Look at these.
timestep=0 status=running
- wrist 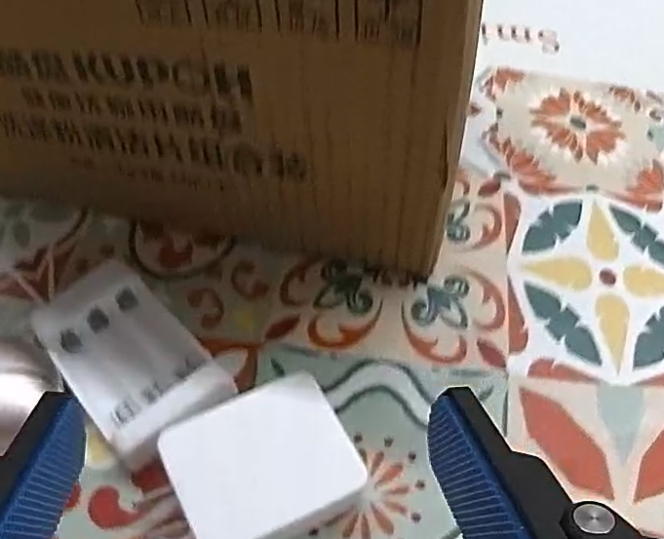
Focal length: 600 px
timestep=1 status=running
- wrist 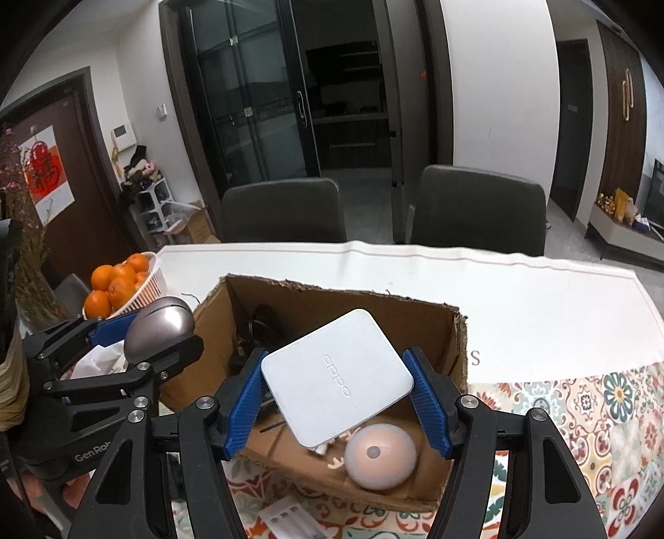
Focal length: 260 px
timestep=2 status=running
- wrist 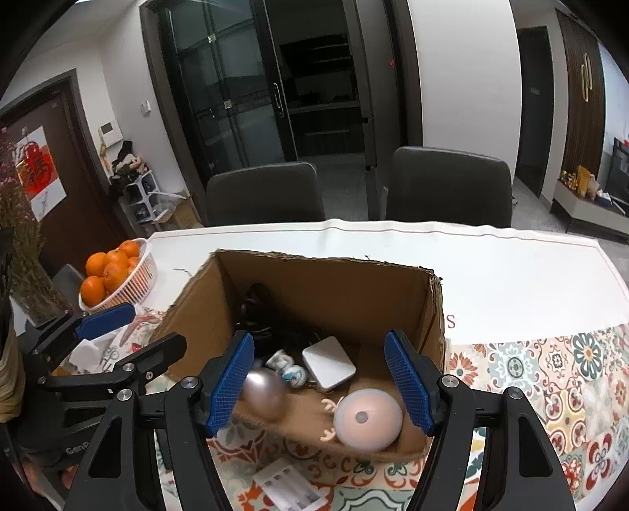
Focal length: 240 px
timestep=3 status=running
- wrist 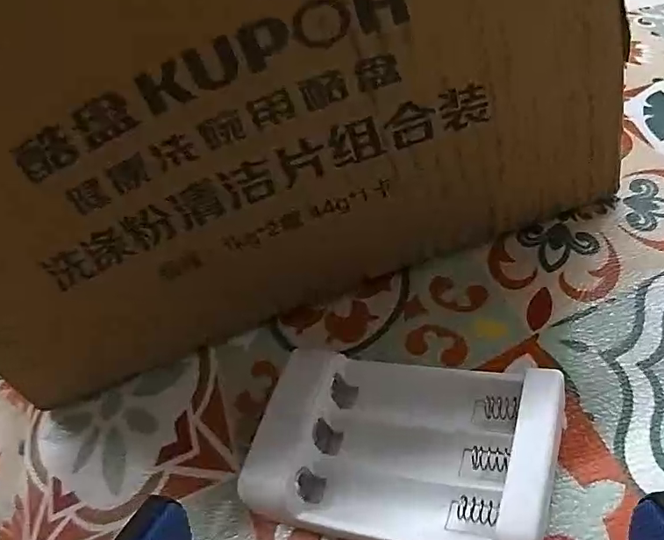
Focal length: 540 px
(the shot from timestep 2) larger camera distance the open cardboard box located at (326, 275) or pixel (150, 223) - pixel (150, 223)
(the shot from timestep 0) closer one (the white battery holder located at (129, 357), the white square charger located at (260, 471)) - the white square charger
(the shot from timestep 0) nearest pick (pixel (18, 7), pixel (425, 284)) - pixel (18, 7)
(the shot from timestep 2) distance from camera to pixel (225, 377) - 7.9 cm
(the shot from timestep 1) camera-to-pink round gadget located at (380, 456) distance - 19.4 cm
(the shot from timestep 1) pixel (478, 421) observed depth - 6.2 cm
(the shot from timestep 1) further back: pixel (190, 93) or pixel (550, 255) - pixel (550, 255)
